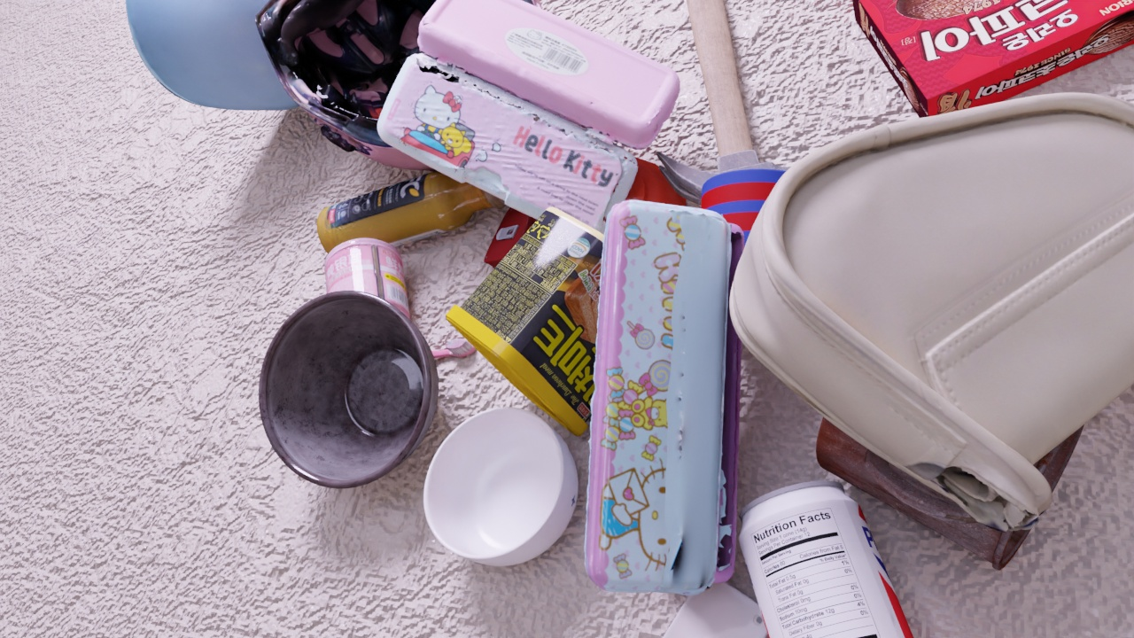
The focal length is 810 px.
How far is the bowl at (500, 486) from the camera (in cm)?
55.7
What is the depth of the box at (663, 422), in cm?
47.4
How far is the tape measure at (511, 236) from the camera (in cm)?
67.1
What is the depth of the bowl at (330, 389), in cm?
62.7
